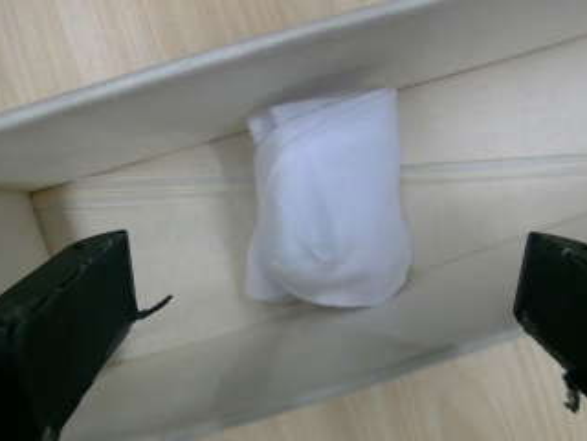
farther from camera: pixel x=180, y=350 or the rolled white cloth located at x=327, y=201?
pixel x=180, y=350

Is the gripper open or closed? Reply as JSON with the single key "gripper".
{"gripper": "open"}

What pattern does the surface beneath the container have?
Light wood grain

Tell me how far into the scene pixel x=375, y=307 sits, measured from the camera. [inches] Just the number.
7.1

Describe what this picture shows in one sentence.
A folded white cloth item lies in a long cream fabric bin on a pale wood-look surface, with two dark gripper fingers on either side of the view.

